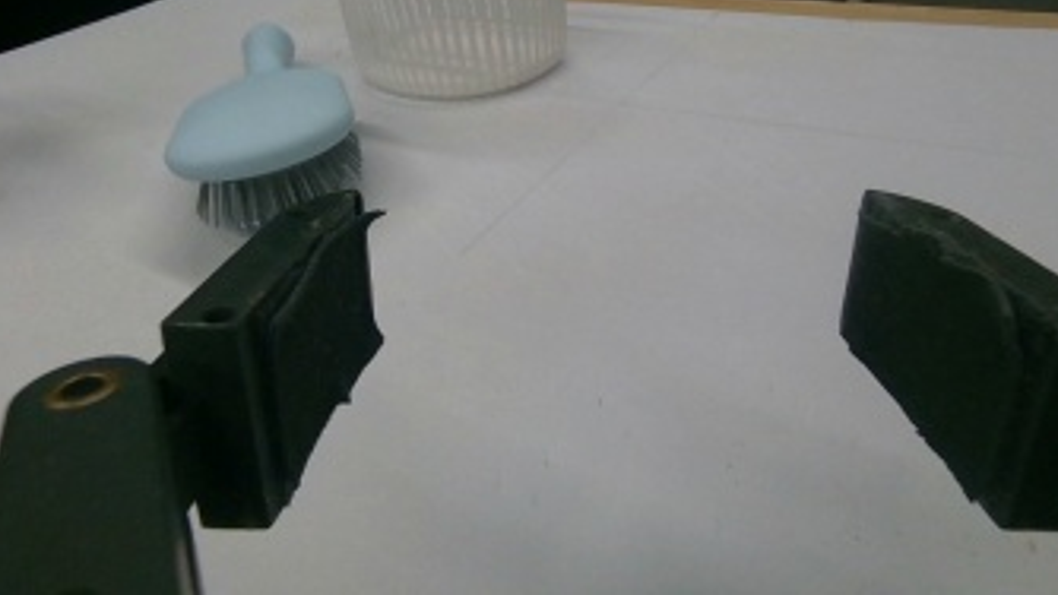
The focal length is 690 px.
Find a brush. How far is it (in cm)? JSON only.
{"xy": [261, 144], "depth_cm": 23.5}
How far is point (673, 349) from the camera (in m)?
0.198
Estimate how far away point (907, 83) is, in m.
0.328
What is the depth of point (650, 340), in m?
0.202
